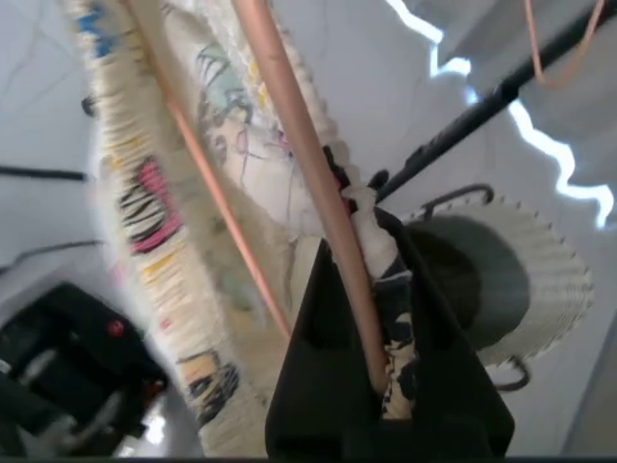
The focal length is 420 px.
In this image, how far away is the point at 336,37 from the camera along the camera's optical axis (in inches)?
50.05

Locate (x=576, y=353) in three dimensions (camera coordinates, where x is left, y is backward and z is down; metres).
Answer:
(-0.845, -1.263, 0.383)

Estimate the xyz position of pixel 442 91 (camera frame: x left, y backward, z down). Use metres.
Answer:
(-0.430, -1.310, -0.447)

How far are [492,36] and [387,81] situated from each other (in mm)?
319

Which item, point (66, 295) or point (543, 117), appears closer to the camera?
point (66, 295)

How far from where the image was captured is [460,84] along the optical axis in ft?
4.347

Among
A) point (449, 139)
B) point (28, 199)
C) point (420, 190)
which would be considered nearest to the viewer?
point (449, 139)

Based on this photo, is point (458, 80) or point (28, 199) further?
point (458, 80)

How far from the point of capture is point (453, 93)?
131.6cm

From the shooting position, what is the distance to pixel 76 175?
3.484 ft

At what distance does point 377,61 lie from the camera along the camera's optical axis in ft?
4.215

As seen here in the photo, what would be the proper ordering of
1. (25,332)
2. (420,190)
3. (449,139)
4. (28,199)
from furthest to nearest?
(420,190)
(28,199)
(25,332)
(449,139)

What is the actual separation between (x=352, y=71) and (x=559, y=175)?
768mm

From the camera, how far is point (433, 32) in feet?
4.323

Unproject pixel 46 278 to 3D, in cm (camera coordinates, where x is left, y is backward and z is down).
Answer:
(49.3, -80.0, 8.8)

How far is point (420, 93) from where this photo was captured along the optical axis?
129.5 cm

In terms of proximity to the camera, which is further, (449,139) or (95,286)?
(95,286)

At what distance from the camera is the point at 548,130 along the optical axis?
1.289 metres

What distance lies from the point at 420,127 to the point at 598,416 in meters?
1.003

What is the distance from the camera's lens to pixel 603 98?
1.021 metres

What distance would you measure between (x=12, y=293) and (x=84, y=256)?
0.138 m

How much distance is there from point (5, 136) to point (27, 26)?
307 millimetres

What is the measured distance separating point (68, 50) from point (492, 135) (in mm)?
1257
